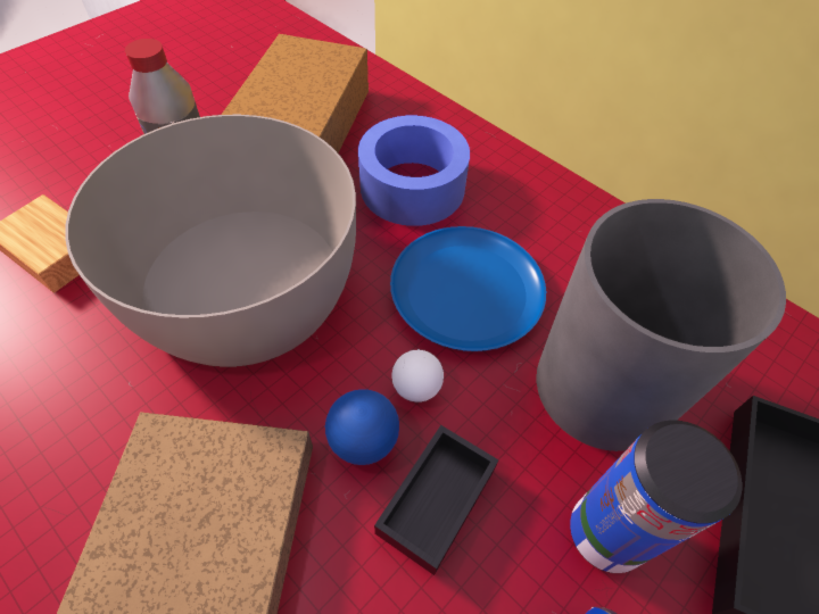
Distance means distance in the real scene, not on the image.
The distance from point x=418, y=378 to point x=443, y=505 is 3.6 inches.
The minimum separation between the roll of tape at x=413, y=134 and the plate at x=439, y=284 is 0.8 inches.
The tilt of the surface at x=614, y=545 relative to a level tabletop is 90°.
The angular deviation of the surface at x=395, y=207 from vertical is 0°.
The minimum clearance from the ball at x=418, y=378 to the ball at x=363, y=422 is 0.6 inches.
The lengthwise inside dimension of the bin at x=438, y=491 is 3.0 inches.
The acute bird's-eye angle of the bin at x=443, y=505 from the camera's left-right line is 57°.
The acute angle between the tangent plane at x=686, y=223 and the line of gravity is 1°.
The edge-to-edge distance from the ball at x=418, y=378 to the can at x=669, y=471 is 4.9 inches.
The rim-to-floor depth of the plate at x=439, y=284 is 0.4 inches.
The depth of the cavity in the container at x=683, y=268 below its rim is 5.9 inches.
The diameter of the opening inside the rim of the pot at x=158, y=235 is 8.1 inches.
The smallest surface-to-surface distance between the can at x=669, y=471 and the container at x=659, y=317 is 1.2 inches.
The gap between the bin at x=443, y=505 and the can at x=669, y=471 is 2.4 inches.
